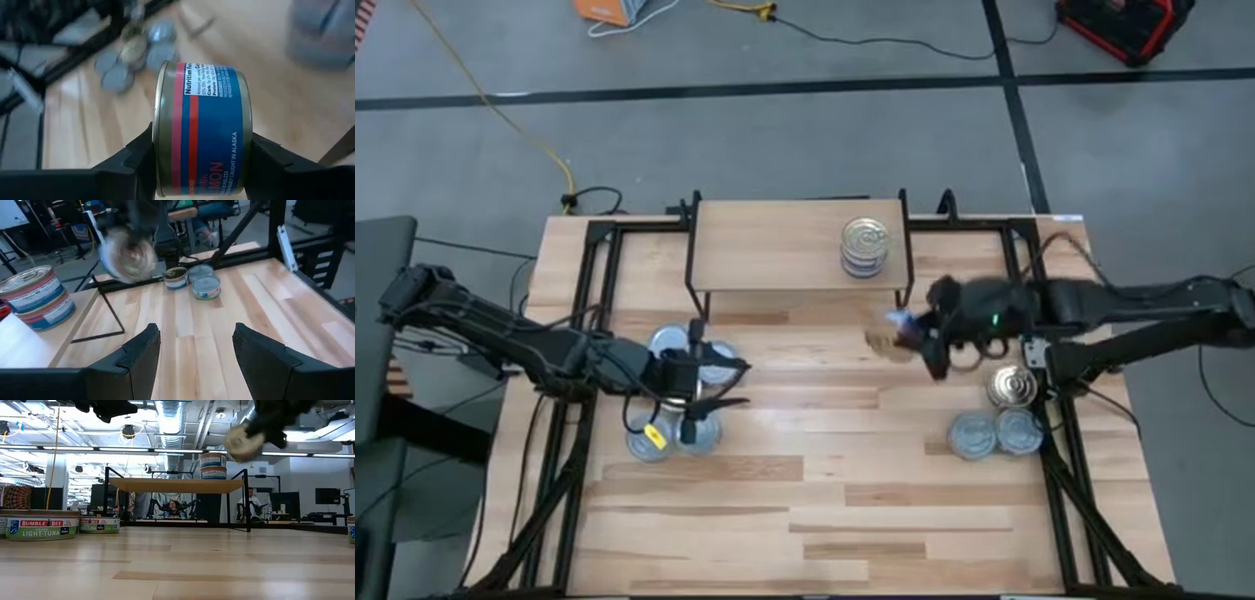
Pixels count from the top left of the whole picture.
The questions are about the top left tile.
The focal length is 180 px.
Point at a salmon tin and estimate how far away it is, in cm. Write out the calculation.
Location: (202, 129)
Opposite edges: (152, 129), (252, 129)
Apparent span = 252 - 152 = 100 px
True span ≈ 4.7 cm
Distance from the camera = focal length · true span / apparent span = 180 · 4.7 / 100 = 8.5 cm
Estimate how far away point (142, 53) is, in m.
0.473
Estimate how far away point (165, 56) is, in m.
0.448
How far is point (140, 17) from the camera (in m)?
0.609
